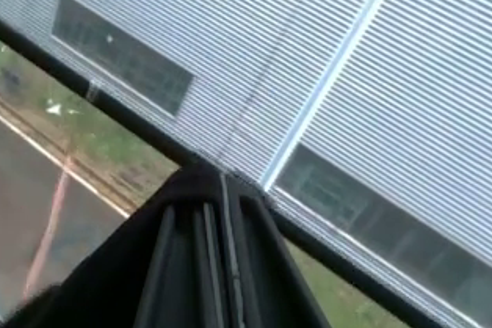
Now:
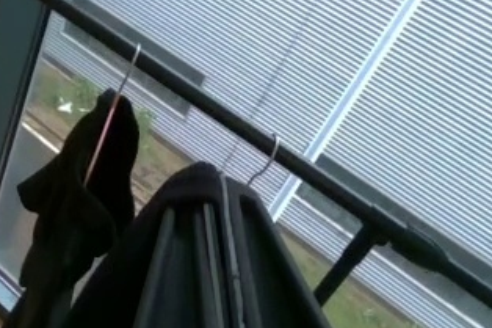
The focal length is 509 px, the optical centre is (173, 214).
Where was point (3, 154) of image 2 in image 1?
out of view
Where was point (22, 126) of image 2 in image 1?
out of view
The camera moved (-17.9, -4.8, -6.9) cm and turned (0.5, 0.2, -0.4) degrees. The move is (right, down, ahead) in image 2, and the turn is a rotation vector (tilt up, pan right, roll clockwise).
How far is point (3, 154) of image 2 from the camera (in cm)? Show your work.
Same point in image 1: out of view, so can't triangulate
Estimated depth ≈ 155.0 cm
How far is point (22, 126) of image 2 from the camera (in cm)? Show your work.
Same point in image 1: out of view, so can't triangulate
Estimated depth ≈ 150.5 cm
